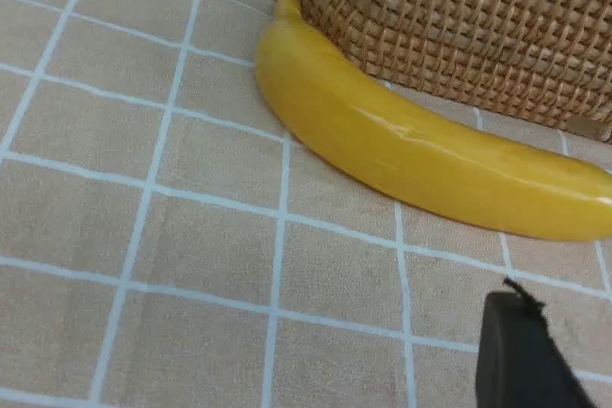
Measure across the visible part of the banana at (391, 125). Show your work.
True size: about 16.0 cm
Opposite edges: (257, 51), (596, 239)
Size in pixels = sqrt((596 - 257)^2 + (239 - 51)^2) = 388 px
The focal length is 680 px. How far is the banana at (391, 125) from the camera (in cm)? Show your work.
Distance from the camera = focal length * true size / size in pixels = 680 * 16.0 / 388 = 28.0 cm
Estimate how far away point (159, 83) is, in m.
0.29
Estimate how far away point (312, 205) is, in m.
0.27
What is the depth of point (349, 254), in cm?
26.0
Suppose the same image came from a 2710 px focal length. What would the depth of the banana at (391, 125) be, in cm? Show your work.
Distance from the camera = focal length * true size / size in pixels = 2710 * 16.0 / 388 = 111.8 cm
